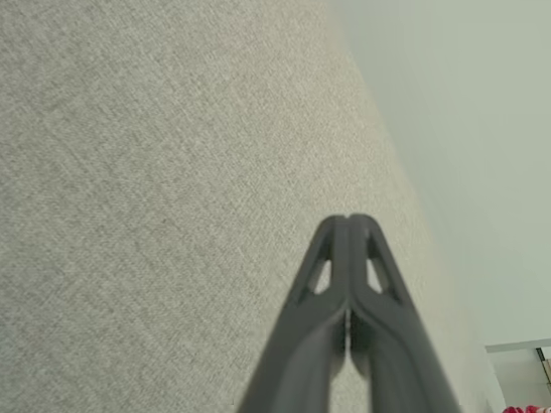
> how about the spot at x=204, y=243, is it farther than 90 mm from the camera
Yes
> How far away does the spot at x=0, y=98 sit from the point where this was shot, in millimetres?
150 mm
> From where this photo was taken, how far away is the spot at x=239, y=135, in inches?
9.0 in
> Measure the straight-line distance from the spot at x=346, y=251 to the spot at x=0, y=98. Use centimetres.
11.9 cm
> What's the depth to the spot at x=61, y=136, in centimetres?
16.3 cm
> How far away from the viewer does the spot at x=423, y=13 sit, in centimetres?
67.1 cm
